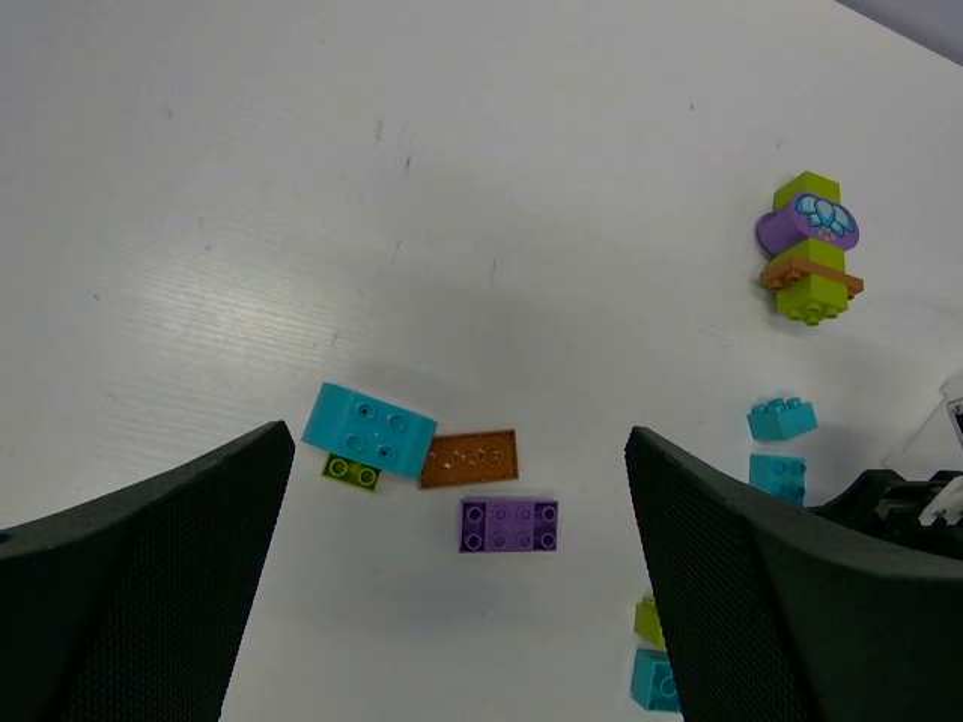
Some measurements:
Prompt: Suppose the frame were flipped horizontally; would the small lime brick at <647, 627> then be leftward of the purple brick at <497, 522>? Return JSON.
Response: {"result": "yes"}

Prompt: A vertical line sweeps across the photo from left to right. Which does it reach last, the purple brick at <497, 522> or the small lime brick at <647, 627>? Return JSON.
Response: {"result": "the small lime brick"}

